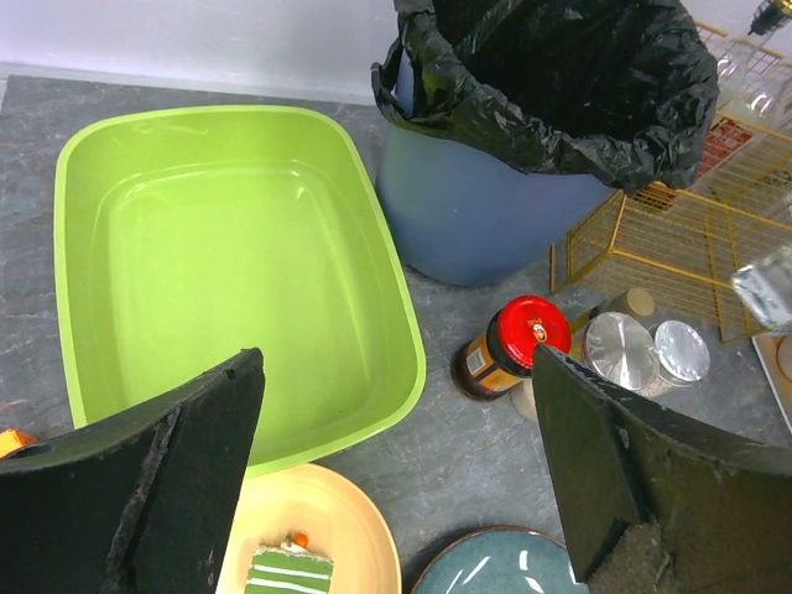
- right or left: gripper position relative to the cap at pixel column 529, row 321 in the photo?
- Left
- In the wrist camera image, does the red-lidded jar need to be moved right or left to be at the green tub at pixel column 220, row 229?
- Left
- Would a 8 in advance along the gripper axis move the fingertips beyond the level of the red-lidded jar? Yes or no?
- Yes
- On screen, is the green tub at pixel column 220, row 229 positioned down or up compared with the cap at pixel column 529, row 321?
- Up
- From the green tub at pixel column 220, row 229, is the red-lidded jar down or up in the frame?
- Down
